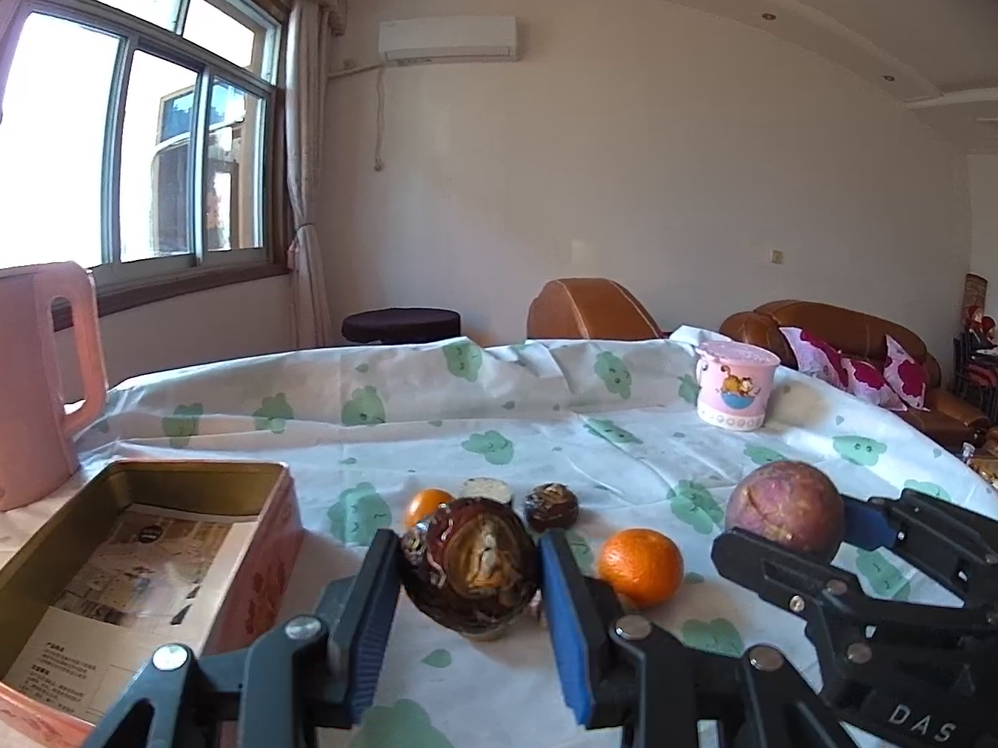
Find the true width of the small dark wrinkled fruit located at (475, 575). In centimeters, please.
3.4 centimeters
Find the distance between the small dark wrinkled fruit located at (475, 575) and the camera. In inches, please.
4.0 inches
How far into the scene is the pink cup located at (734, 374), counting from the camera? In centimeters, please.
42.3 centimeters
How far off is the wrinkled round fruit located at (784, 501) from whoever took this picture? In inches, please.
4.7 inches
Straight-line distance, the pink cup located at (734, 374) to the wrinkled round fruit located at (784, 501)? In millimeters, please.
364 millimeters
